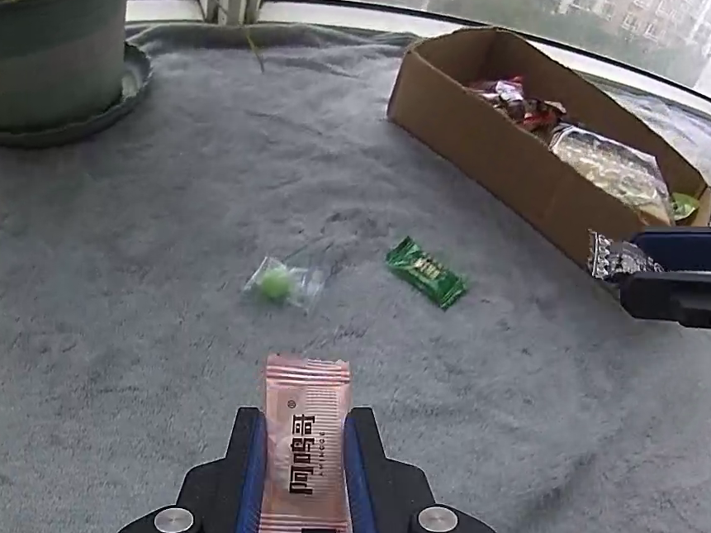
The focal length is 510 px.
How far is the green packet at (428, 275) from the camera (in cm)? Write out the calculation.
Physical span ≈ 4.8 cm
Edges: (393, 248), (458, 299)
Span in pixels = sqrt((458 - 393)^2 + (299 - 248)^2) = 83 px
Distance from the camera = focal length * physical span / span in pixels = 510 * 4.8 / 83 = 29.5 cm
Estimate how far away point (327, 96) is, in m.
0.39
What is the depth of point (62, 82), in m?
0.28
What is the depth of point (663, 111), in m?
0.56
